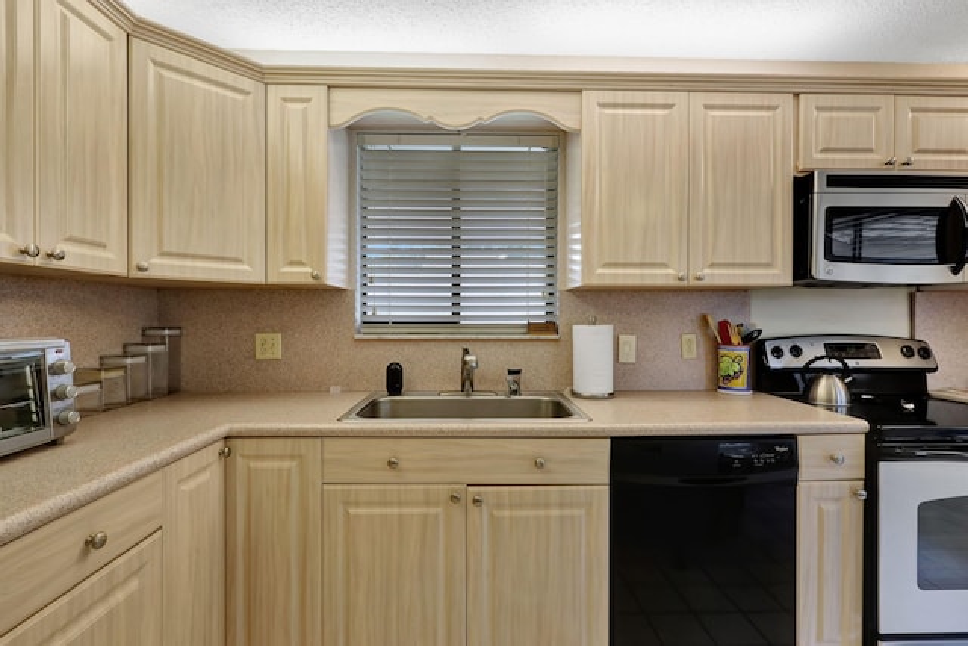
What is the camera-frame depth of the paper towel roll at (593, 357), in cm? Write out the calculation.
Edge pixels: (593, 324), (593, 398)
Actual span across the view ≈ 28.8 cm
Span in the image = 398 - 324 = 74 px
Focal length ≈ 490 px
Distance from the camera = focal length × actual span / span in the image = 490 × 28.8 / 74 = 190.7 cm
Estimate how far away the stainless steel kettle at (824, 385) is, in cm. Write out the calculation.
Edge pixels: (827, 354), (827, 408)
Actual span across the view ≈ 20.5 cm
Span in the image = 408 - 354 = 54 px
Distance from the camera = focal length × actual span / span in the image = 490 × 20.5 / 54 = 186.0 cm
